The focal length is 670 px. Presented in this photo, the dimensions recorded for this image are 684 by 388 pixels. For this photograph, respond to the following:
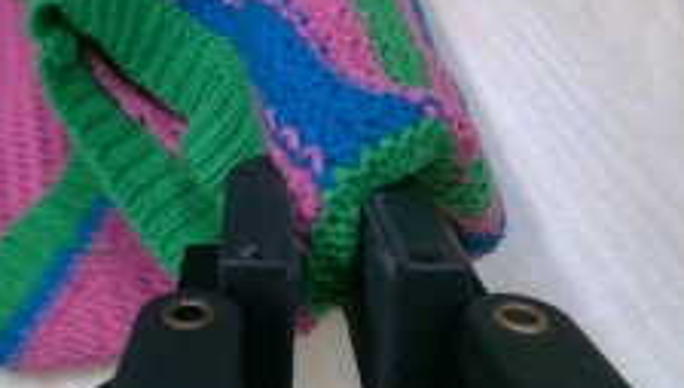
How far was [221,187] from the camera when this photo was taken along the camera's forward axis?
14.3 cm

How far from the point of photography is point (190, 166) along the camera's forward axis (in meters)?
0.152

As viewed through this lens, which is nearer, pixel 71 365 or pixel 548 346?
pixel 548 346

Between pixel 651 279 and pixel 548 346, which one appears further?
pixel 651 279

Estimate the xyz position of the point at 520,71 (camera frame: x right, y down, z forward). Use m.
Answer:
(0.047, -0.033, 0.183)

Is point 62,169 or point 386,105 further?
point 62,169

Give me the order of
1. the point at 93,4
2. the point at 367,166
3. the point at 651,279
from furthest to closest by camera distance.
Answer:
the point at 651,279, the point at 93,4, the point at 367,166

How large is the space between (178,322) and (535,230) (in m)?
0.117

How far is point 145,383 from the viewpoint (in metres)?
0.059

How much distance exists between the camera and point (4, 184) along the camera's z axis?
168 millimetres

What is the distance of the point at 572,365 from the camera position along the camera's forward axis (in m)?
0.066

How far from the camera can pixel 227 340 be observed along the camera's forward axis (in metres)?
0.065

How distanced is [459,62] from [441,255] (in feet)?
0.382

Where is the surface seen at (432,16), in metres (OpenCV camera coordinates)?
(0.025, -0.050, 0.191)

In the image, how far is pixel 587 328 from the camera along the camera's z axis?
0.519 ft

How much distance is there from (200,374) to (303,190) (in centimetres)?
3.8

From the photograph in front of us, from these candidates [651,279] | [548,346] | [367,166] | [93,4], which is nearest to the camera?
[548,346]

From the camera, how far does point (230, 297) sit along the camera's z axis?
7.5 cm

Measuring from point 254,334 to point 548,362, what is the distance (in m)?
0.031

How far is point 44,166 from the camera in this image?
0.169 m

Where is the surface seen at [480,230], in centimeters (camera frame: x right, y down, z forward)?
(2.7, 0.7, 13.6)

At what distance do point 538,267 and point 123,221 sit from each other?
3.94 inches
